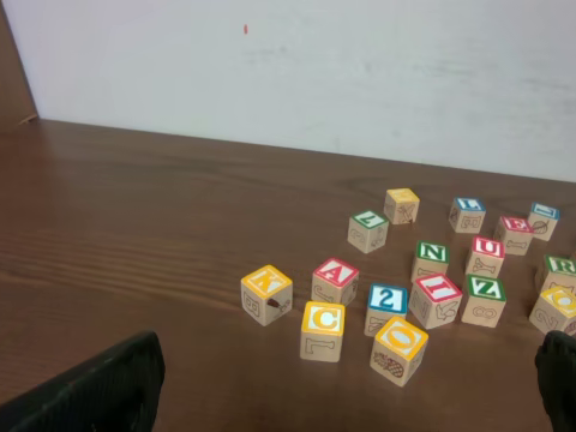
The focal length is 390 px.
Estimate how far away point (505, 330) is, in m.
0.328
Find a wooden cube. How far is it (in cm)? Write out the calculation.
Location: (436, 294)
Endpoints: (415, 282), (453, 320)
Apparent span = √((453 − 415)² + (320 − 282)²) = 54 px
True span ≈ 4.6 cm
Distance = focal length × true span ÷ apparent span = 390 × 4.6 ÷ 54 = 33.2 cm
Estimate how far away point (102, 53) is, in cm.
57.4
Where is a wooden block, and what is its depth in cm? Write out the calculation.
Location: (324, 313)
Endpoints: (319, 360), (325, 302)
Apparent span = √((325 − 319)² + (360 − 302)²) = 58 px
True span ≈ 4.2 cm
Distance = focal length × true span ÷ apparent span = 390 × 4.2 ÷ 58 = 28.2 cm
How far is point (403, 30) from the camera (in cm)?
52.3
